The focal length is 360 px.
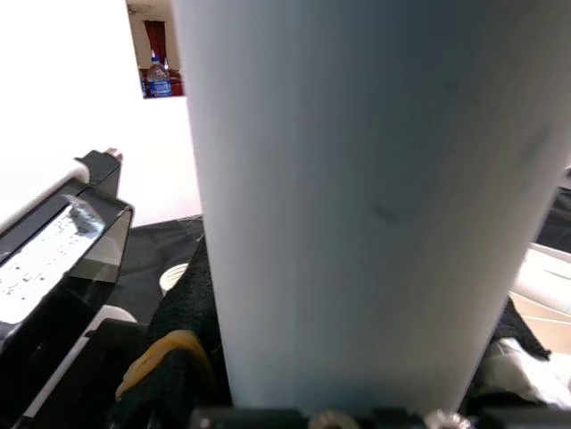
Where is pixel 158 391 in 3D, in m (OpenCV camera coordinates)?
(-0.022, 0.032, 0.062)

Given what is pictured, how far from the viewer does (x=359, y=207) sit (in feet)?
0.149

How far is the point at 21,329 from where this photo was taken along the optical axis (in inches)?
2.57

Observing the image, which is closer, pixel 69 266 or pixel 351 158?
pixel 351 158

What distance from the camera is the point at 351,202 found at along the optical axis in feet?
0.148

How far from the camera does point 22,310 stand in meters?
0.065

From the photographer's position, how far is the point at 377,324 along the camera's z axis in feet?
0.178

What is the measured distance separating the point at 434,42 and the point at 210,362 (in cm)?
6.0

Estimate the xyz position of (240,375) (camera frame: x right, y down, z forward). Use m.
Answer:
(-0.008, 0.030, 0.064)

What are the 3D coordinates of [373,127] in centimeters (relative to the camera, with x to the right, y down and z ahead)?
(1.0, -0.9, 4.2)

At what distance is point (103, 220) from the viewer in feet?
0.254

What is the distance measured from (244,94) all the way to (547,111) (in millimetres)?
36

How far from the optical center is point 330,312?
0.054m

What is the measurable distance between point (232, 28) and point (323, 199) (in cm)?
2.3

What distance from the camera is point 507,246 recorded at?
0.169ft

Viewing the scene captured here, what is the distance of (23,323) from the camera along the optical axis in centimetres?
6.5

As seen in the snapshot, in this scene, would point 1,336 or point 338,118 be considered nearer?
point 338,118

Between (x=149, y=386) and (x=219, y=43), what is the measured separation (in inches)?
2.23

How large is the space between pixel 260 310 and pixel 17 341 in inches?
1.88
